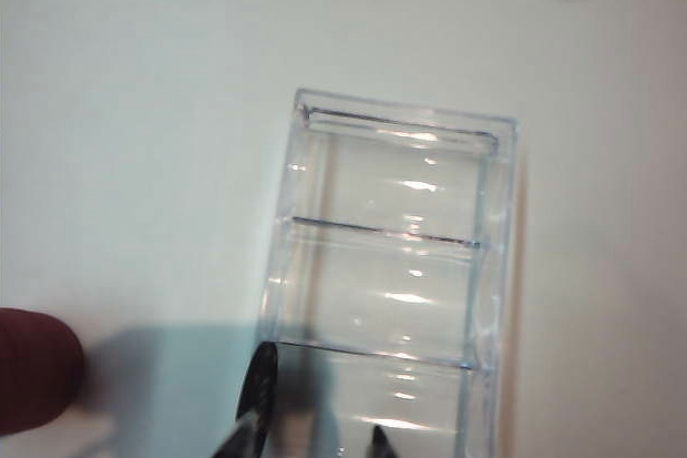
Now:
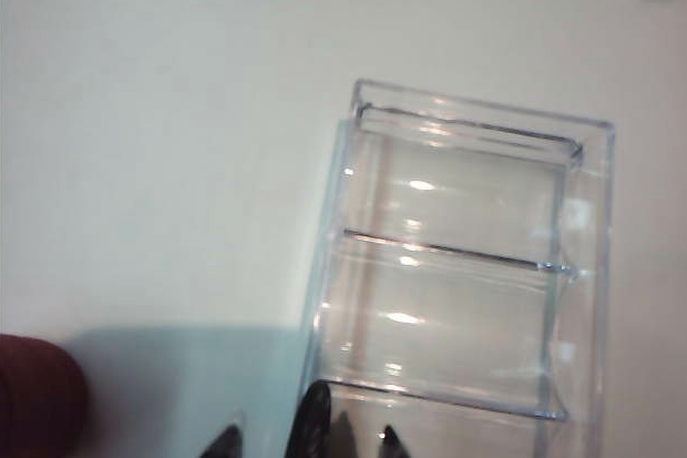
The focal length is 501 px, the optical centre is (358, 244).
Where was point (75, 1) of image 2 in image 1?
[60, 26]
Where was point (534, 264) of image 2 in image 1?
[459, 241]
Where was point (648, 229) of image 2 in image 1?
[559, 207]
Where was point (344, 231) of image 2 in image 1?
[297, 217]
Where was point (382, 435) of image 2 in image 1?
[332, 386]
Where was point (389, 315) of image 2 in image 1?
[337, 287]
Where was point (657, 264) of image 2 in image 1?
[566, 237]
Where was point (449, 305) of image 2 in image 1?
[387, 277]
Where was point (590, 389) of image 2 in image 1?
[506, 344]
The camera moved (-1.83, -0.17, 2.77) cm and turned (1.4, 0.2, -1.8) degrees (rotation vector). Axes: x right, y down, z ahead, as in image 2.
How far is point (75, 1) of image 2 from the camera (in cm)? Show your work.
Match in image 1: (60, 26)
Lens distortion: small
With the camera's turn undone = (60, 26) rotated by (-1.4, -0.2, 1.8) degrees = (68, 31)
Parallax in y = 31 - 1 = 30 px
Pixels from centre = 31 - 244 = -213 px
Depth = (focal length × move down - pixels from centre × move ahead) / parallax = (501 × (-0.17) - (-213) × 2.77) / 30 = (-85.17 - (-590.01)) / 30 = 504.84 / 30 = 16.8 cm
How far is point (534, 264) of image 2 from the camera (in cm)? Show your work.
Match in image 1: (459, 241)
Lens distortion: small
With the camera's turn undone = (459, 241) rotated by (-1.4, -0.2, 1.8) degrees = (457, 256)
Parallax in x = 457 - 534 = -77 px
Pixels from centre = 457 - 358 = 99 px
Depth = (focal length × move right - pixels from centre × move ahead) / parallax = (501 × (-1.83) - 99 × 2.77) / (-77) = (-916.83 - 274.23) / (-77) = -1191.06 / (-77) = 15.5 cm
